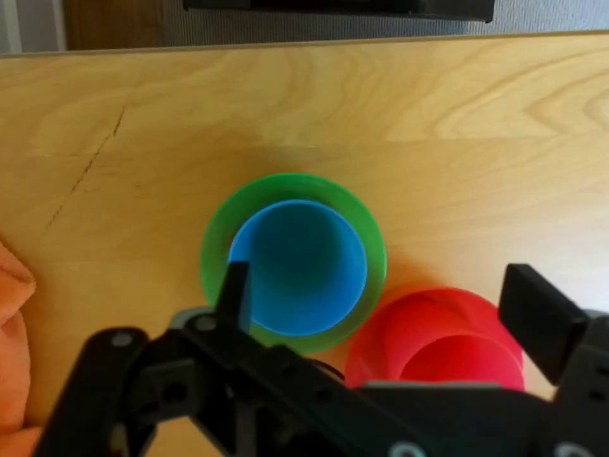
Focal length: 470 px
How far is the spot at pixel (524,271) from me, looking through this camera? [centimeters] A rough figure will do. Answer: about 15 cm
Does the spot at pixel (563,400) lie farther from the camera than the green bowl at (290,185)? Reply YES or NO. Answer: NO
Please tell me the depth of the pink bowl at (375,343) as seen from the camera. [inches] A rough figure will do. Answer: about 11 in
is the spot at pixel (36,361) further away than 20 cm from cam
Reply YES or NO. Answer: YES
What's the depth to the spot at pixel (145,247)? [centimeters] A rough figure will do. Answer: about 34 cm
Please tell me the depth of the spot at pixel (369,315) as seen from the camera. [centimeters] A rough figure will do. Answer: about 30 cm
